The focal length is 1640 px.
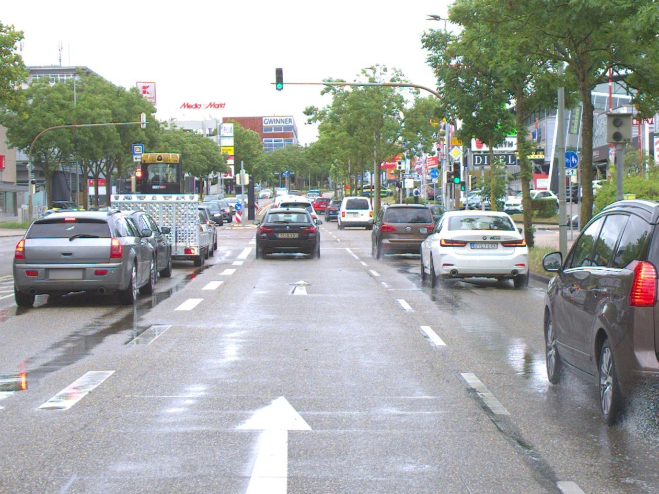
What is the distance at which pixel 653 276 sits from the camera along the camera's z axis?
10.9m

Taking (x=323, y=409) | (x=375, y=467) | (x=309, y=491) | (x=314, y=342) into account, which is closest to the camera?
(x=309, y=491)

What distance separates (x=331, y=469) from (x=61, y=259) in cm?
1568

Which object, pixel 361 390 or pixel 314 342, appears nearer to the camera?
pixel 361 390

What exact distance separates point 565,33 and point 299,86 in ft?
103

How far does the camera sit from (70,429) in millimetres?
11407

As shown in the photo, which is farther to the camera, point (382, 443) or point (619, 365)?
point (619, 365)

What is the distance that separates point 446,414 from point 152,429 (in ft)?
7.63

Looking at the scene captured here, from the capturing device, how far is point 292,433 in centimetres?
1115

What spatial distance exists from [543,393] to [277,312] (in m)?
10.1

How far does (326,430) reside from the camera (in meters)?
11.5

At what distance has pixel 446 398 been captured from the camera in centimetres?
1324

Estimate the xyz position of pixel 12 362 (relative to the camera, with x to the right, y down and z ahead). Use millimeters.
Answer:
(-3135, 1138, 16271)

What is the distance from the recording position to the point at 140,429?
11343 mm

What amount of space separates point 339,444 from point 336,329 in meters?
9.68

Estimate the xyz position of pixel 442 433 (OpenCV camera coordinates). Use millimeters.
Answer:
(779, 1276, 11340)

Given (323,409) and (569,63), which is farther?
(569,63)

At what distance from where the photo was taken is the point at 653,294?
10.9 m

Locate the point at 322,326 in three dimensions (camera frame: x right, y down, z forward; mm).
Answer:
(-93, 993, 20801)

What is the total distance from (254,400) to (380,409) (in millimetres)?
1102

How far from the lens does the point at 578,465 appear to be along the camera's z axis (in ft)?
33.1

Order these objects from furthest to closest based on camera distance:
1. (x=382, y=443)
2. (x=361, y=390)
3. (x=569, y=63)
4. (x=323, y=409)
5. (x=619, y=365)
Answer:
(x=569, y=63), (x=361, y=390), (x=323, y=409), (x=619, y=365), (x=382, y=443)

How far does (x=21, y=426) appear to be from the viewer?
37.6 ft
